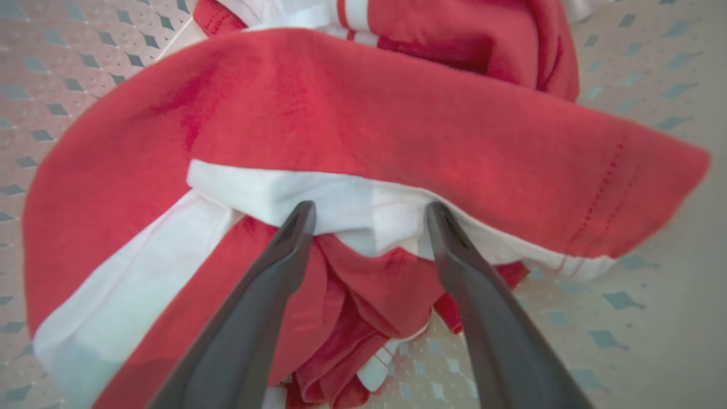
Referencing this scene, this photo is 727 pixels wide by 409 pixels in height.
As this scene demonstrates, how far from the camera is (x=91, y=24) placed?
101 millimetres

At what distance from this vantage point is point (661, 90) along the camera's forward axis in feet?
0.341

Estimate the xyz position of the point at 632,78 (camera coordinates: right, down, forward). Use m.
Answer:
(0.115, -0.050, 0.115)

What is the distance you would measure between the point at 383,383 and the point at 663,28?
211 millimetres

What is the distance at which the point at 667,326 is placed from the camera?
0.241 feet

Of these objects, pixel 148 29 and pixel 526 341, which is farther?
pixel 148 29

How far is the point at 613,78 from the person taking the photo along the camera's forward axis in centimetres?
12.2

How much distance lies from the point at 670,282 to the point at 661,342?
18mm

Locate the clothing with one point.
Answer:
(364, 113)

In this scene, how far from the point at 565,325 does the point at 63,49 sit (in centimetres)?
21.4

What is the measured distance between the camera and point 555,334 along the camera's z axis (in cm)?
10.1

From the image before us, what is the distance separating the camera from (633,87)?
0.114 m

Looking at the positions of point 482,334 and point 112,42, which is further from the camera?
point 112,42

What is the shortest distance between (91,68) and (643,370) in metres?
0.221

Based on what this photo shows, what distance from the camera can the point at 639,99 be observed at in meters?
0.111

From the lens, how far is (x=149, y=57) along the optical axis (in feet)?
0.428

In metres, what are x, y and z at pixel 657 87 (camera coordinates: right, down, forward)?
(0.118, -0.043, 0.106)

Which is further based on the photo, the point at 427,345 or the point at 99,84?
the point at 427,345
